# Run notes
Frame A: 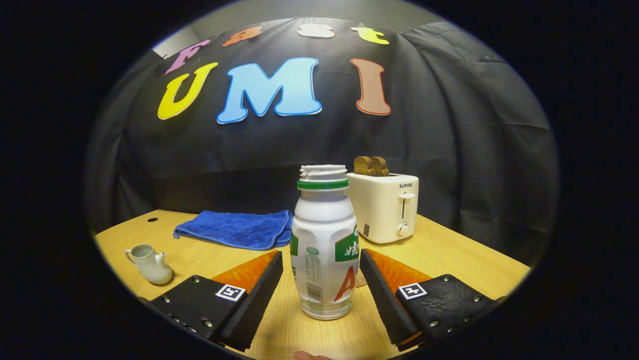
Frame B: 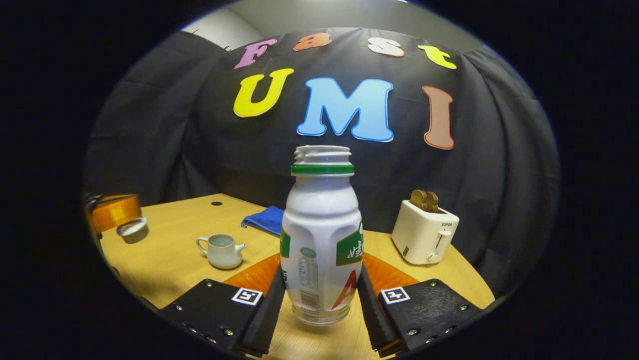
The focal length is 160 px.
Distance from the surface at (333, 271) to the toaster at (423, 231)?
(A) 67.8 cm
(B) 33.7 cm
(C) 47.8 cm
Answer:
B
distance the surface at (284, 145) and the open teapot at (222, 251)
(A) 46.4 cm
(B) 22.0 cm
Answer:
A
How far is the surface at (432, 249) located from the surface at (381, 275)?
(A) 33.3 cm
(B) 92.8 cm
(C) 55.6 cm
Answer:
A
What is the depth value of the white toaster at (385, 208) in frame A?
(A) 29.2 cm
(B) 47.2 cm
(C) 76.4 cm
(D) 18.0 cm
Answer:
A
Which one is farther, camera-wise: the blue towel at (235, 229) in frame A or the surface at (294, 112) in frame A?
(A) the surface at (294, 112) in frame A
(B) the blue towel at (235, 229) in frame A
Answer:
A
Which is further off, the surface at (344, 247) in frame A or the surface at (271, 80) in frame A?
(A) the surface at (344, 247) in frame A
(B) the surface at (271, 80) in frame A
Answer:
B
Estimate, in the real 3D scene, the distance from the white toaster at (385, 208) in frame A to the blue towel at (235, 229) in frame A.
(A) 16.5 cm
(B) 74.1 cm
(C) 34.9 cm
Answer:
C
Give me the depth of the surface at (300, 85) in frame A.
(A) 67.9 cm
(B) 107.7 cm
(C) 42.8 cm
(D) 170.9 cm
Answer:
C
